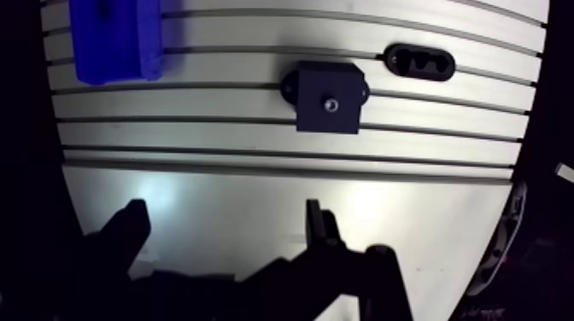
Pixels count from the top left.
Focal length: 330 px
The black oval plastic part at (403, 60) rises 0.040 m from the table.
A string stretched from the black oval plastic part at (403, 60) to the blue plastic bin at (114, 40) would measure 0.401 m.
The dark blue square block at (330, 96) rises 0.075 m from the table.
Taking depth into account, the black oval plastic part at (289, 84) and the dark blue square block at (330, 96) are 0.074 m apart.
